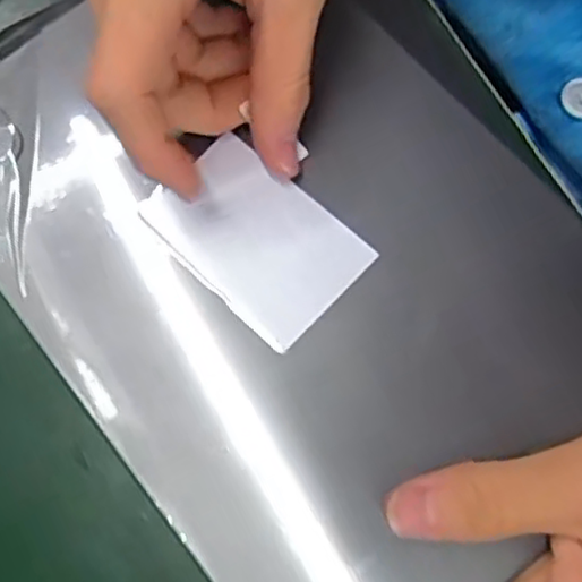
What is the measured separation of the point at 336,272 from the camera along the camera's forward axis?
0.255 meters

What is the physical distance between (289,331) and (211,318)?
2.9cm

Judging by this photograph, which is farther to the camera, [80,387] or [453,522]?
[80,387]

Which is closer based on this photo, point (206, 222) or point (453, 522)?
point (453, 522)

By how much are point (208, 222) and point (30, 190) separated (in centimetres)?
6.7

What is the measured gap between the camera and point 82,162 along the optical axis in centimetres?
27.4

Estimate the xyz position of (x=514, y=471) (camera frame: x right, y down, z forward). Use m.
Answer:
(0.064, 0.051, 0.215)

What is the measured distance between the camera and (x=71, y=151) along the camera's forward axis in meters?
0.275

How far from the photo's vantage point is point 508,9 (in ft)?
1.203

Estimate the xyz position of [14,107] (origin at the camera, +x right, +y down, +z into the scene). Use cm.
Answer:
(-10.3, -6.8, 28.2)

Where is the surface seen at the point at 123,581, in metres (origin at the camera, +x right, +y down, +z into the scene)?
(-0.061, 0.106, 0.272)

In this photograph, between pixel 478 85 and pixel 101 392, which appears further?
pixel 478 85

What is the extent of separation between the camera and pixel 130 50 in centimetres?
21.0

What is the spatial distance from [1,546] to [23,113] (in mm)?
161

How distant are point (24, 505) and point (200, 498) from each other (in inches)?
3.35

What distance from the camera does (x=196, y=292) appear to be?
0.261 metres

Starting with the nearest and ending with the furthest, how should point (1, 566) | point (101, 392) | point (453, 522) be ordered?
point (453, 522), point (101, 392), point (1, 566)

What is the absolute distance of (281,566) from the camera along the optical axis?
229 mm

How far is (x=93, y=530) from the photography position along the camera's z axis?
277mm

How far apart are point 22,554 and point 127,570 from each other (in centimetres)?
4.0

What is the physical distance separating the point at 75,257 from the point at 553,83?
0.236 m

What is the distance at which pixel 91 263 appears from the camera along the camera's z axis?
0.855 ft

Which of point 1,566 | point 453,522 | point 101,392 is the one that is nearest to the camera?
point 453,522
